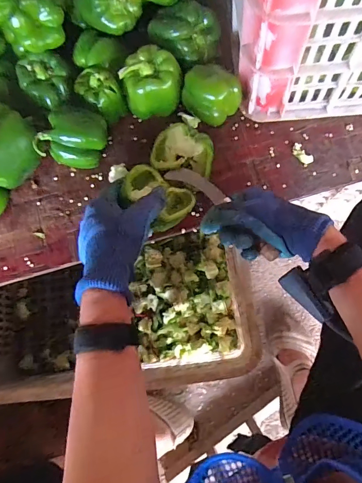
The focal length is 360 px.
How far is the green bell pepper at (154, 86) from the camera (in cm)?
48.5
